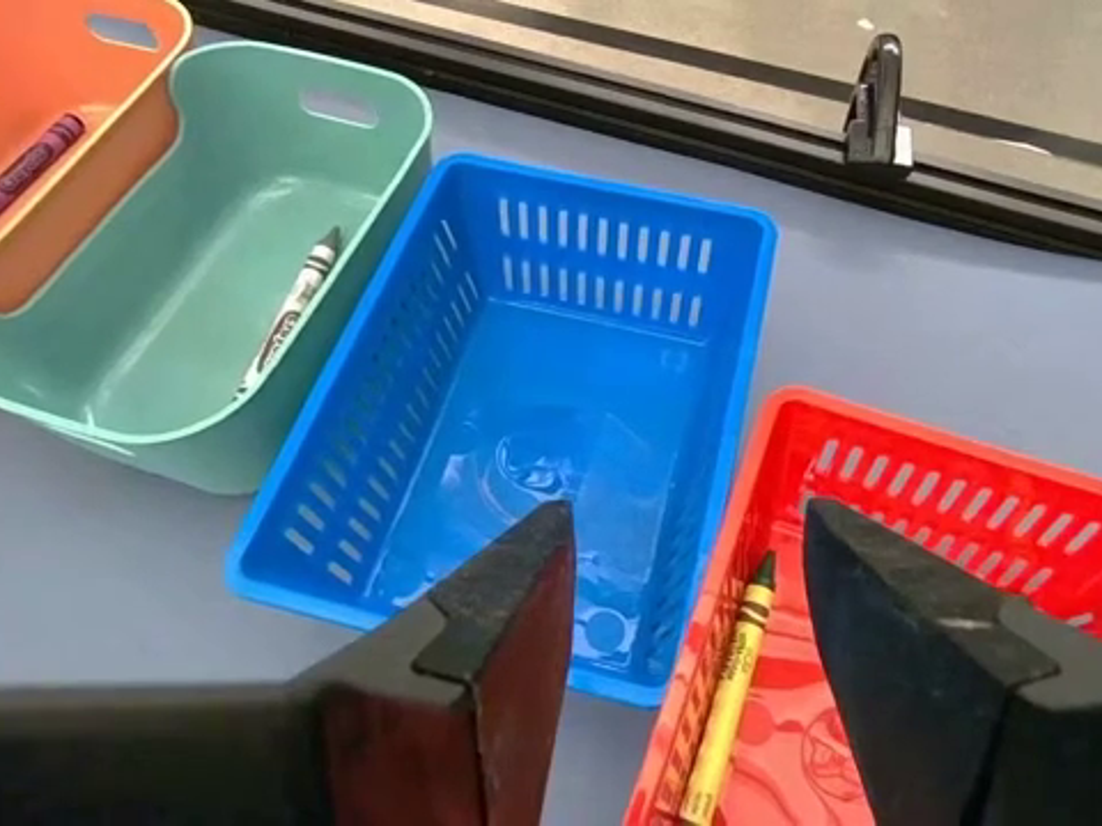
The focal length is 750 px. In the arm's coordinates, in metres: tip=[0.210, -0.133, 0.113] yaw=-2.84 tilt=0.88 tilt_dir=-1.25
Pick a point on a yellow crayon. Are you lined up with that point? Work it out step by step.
Yellow crayon: at (738, 678)
Going straight down, the gripper lands at: (681, 644)
Gap right in the picture ≈ 0.018 m
Gap up in the picture ≈ 0.001 m
Picture right, in the arm's axes = (cos(yaw), sin(yaw)) = (cos(-2.84), sin(-2.84)) = (-0.955, -0.297)
Picture up, in the arm's axes = (-sin(yaw), cos(yaw)) = (0.297, -0.955)
Move = gap right · picture right + gap up · picture up = 0.018 · (-0.955, -0.297) + 0.001 · (0.297, -0.955) = (-0.017, -0.006) m
Target = tip + move = (0.210, -0.133) + (-0.017, -0.006) = (0.193, -0.139) m
Length of the move = √((-0.017)² + (-0.006)²) = 0.018 m
Lined up (within 0.02 m)? 0.018 < 0.02, so yes
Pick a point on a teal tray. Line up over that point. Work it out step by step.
Teal tray: at (168, 253)
Going straight down, the gripper lands at: (681, 644)
Gap right in the picture ≈ -0.180 m
Gap up in the picture ≈ 0.145 m
Picture right, in the arm's axes = (cos(yaw), sin(yaw)) = (cos(-2.84), sin(-2.84)) = (-0.955, -0.297)
Picture up, in the arm's axes = (-sin(yaw), cos(yaw)) = (0.297, -0.955)
Move = gap right · picture right + gap up · picture up = -0.180 · (-0.955, -0.297) + 0.145 · (0.297, -0.955) = (0.215, -0.085) m
Target = tip + move = (0.210, -0.133) + (0.215, -0.085) = (0.425, -0.218) m
Length of the move = √(0.215² + (-0.085)²) = 0.231 m
Lined up before the move (within 0.02 m)? 0.231 ≥ 0.02, so no
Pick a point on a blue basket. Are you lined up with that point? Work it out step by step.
Blue basket: at (561, 393)
Going straight down, the gripper lands at: (681, 644)
Gap right in the picture ≈ -0.037 m
Gap up in the picture ≈ 0.099 m
Picture right, in the arm's axes = (cos(yaw), sin(yaw)) = (cos(-2.84), sin(-2.84)) = (-0.955, -0.297)
Picture up, in the arm's axes = (-sin(yaw), cos(yaw)) = (0.297, -0.955)
Move = gap right · picture right + gap up · picture up = -0.037 · (-0.955, -0.297) + 0.099 · (0.297, -0.955) = (0.065, -0.084) m
Target = tip + move = (0.210, -0.133) + (0.065, -0.084) = (0.275, -0.217) m
Length of the move = √(0.065² + (-0.084)²) = 0.106 m
Lined up (within 0.02 m)? 0.106 ≥ 0.02, so no
